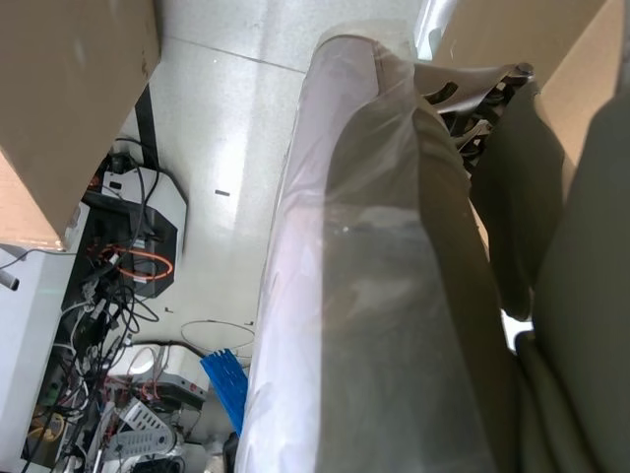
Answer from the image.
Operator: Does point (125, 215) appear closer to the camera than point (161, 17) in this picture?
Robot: nope
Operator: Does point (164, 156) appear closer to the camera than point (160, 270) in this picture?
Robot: yep
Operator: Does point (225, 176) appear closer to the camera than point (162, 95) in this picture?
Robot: nope
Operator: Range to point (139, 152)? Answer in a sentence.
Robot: That's 926 mm.
